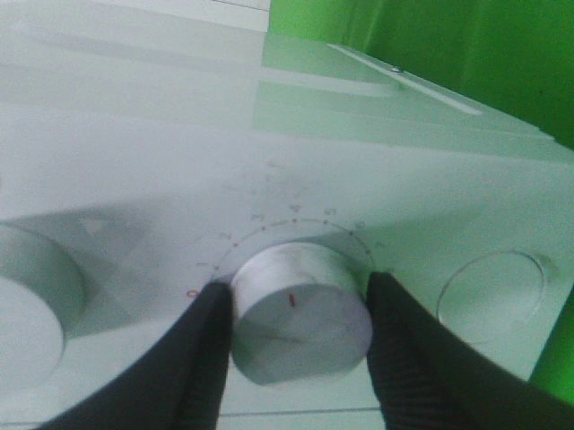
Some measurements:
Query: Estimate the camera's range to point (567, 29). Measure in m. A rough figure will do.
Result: 0.17 meters.
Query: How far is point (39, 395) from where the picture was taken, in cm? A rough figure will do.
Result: 13 centimeters from the camera.
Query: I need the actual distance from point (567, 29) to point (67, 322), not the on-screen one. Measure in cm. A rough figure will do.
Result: Estimated: 19 centimeters.
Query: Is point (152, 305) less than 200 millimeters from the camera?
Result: yes
